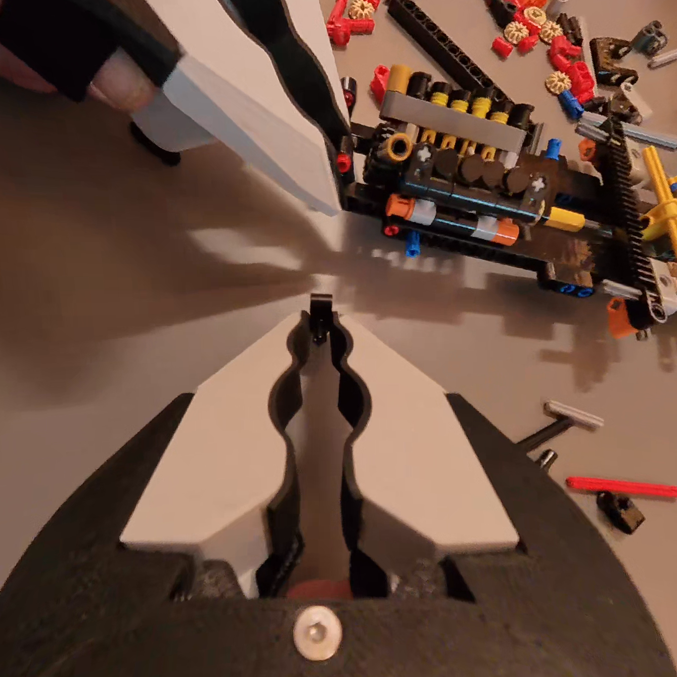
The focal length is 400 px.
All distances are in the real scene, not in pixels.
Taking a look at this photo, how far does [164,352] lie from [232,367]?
60mm

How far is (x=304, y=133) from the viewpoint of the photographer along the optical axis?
0.121 metres

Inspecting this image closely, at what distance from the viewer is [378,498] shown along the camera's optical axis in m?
0.070

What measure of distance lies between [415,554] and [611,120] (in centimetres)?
20.9

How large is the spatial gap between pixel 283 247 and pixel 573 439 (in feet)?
0.464

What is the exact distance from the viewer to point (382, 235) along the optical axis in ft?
0.585

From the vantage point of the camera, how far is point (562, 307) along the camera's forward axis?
0.601ft

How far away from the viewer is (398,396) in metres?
0.094

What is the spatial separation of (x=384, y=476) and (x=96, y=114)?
7.48 inches

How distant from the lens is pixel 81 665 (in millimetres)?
44

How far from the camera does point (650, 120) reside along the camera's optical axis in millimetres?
227

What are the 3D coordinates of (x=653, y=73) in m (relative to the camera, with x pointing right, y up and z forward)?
(0.175, 0.147, 0.238)

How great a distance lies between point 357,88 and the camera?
0.198 meters

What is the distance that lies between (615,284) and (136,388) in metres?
0.181

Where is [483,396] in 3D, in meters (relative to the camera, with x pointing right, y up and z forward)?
(0.058, -0.024, 0.164)

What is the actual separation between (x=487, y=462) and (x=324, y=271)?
0.360 feet

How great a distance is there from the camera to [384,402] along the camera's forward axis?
92 millimetres

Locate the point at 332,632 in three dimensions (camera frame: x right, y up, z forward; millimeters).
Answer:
(-1, -38, 51)
